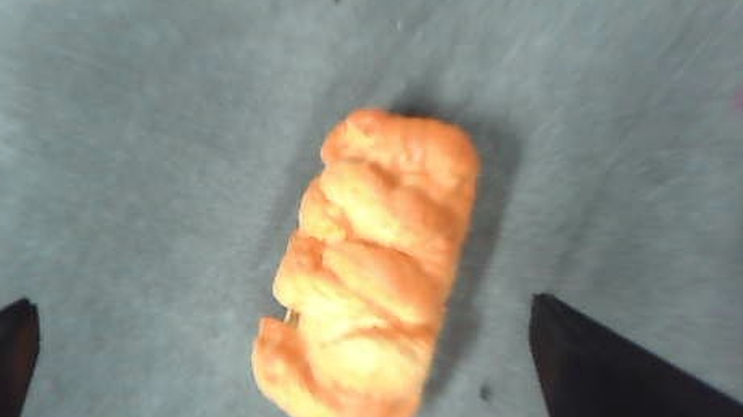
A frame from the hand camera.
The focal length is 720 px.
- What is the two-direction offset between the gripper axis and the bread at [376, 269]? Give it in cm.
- Move the gripper 2.8cm to the right and 4.7cm down.
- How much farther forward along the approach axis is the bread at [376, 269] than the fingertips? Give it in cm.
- Approx. 9.4cm.
